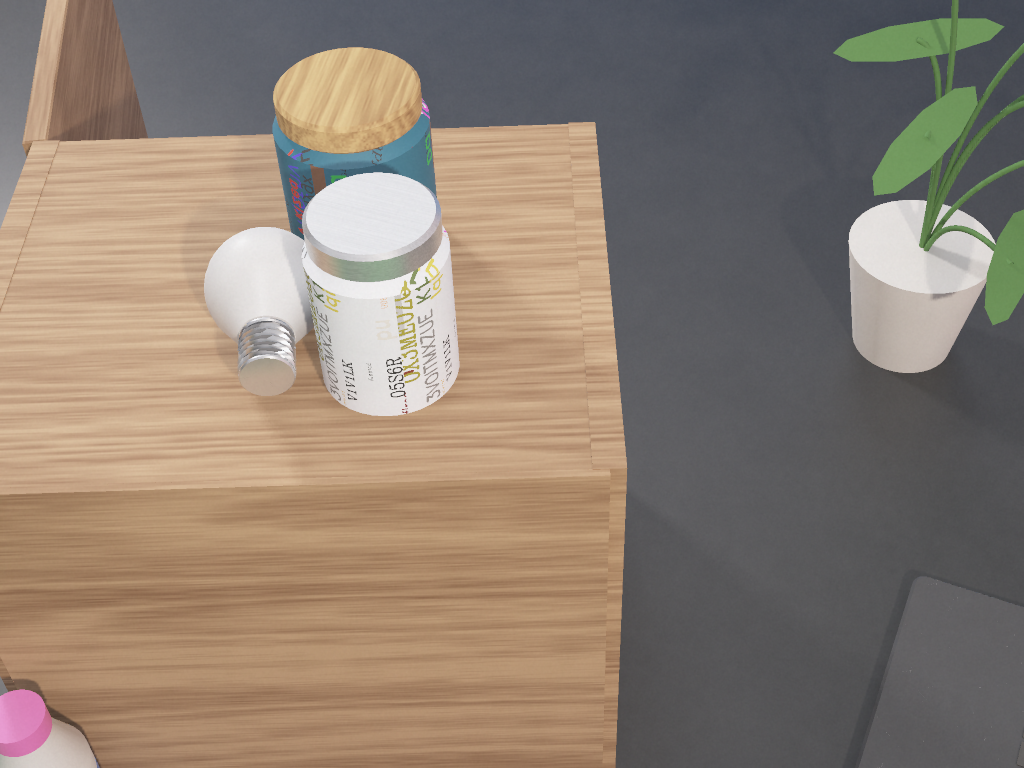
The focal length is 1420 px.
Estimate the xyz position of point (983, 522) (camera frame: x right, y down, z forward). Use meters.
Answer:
(0.316, 0.093, 0.955)

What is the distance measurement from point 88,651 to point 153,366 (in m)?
0.151

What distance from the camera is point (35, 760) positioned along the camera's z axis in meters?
0.702

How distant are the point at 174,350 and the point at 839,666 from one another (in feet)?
1.498

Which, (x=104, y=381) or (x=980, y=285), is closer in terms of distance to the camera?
(x=104, y=381)

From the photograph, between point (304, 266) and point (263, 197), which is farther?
point (263, 197)

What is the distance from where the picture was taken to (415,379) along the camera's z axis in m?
0.625

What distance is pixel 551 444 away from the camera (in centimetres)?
63.0

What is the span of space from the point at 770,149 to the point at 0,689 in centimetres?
76.6

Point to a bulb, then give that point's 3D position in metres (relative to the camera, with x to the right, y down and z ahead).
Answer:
[261,304], at (-0.112, -0.035, 0.635)

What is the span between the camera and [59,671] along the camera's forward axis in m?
0.719

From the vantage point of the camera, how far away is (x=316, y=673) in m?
0.724

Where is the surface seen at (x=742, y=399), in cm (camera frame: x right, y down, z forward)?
(16.9, 1.1, 104.1)

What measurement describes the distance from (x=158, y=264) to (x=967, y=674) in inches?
20.86

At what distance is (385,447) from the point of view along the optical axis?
0.632m

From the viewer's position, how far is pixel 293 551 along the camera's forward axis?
2.138 feet

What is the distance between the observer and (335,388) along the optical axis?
2.096 ft

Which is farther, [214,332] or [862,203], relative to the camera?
[862,203]
